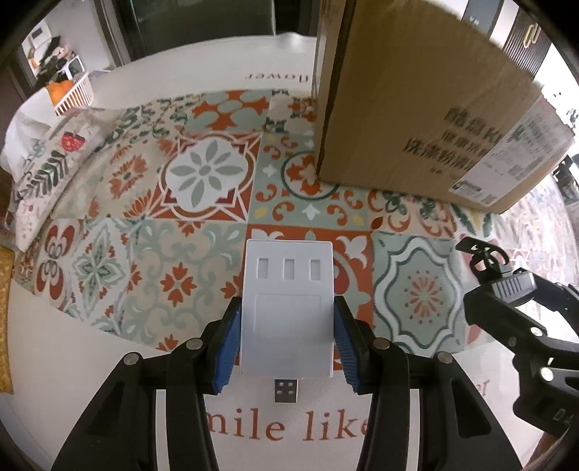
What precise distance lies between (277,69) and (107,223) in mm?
304

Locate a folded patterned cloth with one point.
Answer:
[47,174]

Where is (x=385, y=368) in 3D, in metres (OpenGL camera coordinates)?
(0.034, -0.042, -0.063)

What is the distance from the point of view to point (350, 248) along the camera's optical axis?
159 millimetres

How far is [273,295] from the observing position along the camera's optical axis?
0.370 feet

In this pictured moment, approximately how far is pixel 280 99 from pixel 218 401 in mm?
299

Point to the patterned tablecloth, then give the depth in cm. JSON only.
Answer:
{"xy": [145, 254], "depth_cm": 15.2}

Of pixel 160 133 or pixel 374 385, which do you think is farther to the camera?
pixel 160 133

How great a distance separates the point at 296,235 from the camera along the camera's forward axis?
6.35 inches

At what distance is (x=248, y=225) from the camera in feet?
0.535

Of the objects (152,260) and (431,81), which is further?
(152,260)

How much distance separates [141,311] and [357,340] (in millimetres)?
150

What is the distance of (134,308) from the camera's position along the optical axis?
13.7 centimetres

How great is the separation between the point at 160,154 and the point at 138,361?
20.2 centimetres

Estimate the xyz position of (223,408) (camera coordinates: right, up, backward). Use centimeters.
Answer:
(-4.3, -11.0, -11.6)

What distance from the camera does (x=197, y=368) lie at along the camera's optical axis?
6.7 cm

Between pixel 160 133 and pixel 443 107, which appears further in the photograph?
pixel 160 133

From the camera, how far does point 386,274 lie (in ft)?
0.501

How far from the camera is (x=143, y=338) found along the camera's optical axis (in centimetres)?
13.0

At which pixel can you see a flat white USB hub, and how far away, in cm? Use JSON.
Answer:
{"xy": [287, 275], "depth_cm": 11.7}
